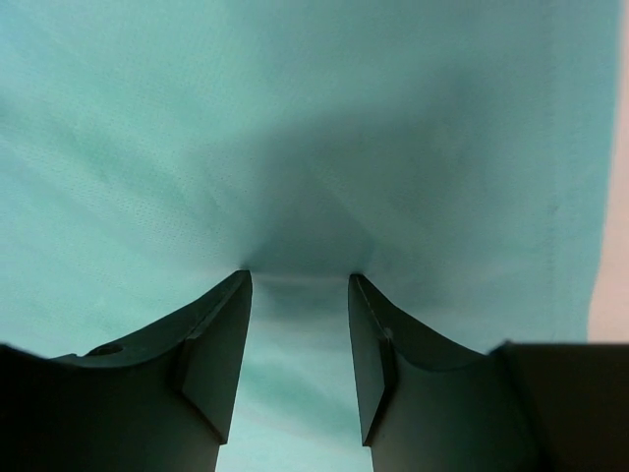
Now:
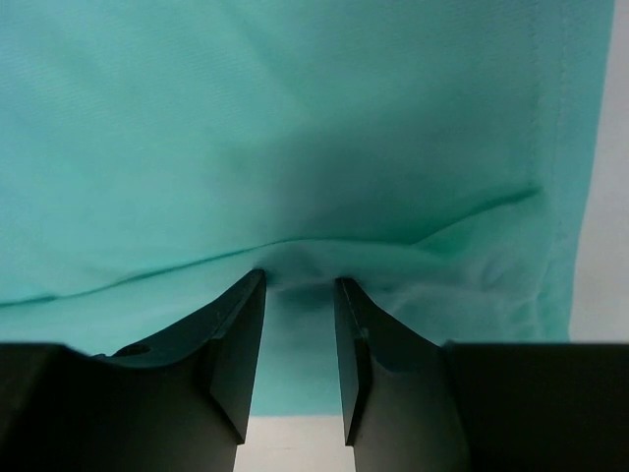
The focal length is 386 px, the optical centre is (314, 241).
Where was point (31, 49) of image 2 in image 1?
[100, 163]
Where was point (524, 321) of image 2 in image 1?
hidden
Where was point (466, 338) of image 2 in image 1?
hidden
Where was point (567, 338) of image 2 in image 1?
hidden
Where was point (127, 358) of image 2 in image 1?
on the gripper
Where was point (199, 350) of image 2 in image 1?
on the gripper
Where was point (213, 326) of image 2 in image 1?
on the gripper
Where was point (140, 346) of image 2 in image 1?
on the gripper
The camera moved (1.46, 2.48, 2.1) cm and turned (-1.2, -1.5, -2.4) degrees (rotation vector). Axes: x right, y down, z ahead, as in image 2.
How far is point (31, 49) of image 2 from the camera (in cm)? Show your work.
Match in image 1: (100, 163)
Lens distortion: small
Corrected for the turn = (100, 163) rotated by (1.2, 1.5, 2.4) degrees = (116, 147)
Shift in y = 147 - 49 = 98 px
Pixels from centre = 147 - 241 = -94 px
Depth = (focal length * move down - pixels from centre * move ahead) / shift = (386 * 2.48 - (-94) * 2.1) / 98 = (957.28 - (-197.4)) / 98 = 1154.68 / 98 = 11.8 cm
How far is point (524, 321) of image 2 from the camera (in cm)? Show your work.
Match in image 1: hidden, so can't triangulate
Depth by eye ≈ 15.2 cm
